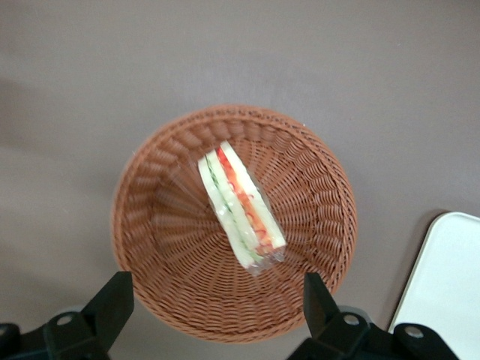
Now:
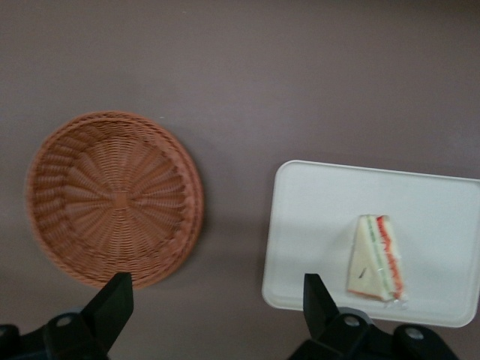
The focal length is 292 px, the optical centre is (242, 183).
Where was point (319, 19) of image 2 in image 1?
out of view
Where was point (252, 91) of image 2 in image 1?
[426, 114]
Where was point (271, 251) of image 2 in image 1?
[400, 315]
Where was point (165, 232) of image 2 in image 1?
[279, 273]
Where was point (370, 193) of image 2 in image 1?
out of view
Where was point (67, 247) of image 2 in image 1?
[150, 272]
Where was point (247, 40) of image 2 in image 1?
[437, 46]
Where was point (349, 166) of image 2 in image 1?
out of view
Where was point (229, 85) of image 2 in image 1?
[400, 101]
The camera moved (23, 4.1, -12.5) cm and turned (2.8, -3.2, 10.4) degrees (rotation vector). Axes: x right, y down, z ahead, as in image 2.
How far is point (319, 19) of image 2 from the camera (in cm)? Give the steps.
In image 1: out of view, so can't triangulate
Depth ≈ 48.8 cm
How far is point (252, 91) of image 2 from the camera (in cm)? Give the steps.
In image 1: (426, 114)
Lens distortion: small
Without the rotation = (426, 114) rotated by (-2.8, 3.2, -10.4) degrees = (432, 92)
Disparity in x = 432 - 252 = 180 px
Pixels from centre = 432 - 242 = 190 px
Depth = (focal length * move right - pixels from centre * move ahead) / disparity = (292 * 23 - 190 * (-12.5)) / 180 = (6716 - (-2375)) / 180 = 9091 / 180 = 50.5 cm
